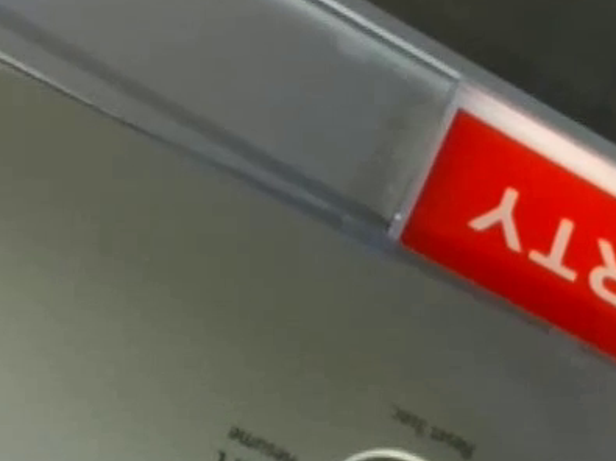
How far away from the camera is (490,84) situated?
22.0cm

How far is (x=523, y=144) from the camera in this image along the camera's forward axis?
0.218m

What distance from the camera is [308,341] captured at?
178 millimetres

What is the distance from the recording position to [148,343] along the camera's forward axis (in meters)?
0.173

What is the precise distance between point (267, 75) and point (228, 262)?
1.61 inches

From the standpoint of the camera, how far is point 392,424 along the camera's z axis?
0.572ft

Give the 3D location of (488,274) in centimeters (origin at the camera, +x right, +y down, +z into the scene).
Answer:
(3.2, 0.8, 20.1)

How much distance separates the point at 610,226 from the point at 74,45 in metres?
0.101

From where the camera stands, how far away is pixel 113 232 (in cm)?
18.0

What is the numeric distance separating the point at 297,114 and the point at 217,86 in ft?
0.046

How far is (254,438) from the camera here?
16.9 cm

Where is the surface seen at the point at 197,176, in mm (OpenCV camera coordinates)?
(-17, -8, 188)

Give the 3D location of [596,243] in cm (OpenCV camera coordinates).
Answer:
(5.4, 0.2, 21.2)

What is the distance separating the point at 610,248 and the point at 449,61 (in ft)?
0.153

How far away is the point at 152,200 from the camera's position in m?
0.184

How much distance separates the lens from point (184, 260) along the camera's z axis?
0.592 feet
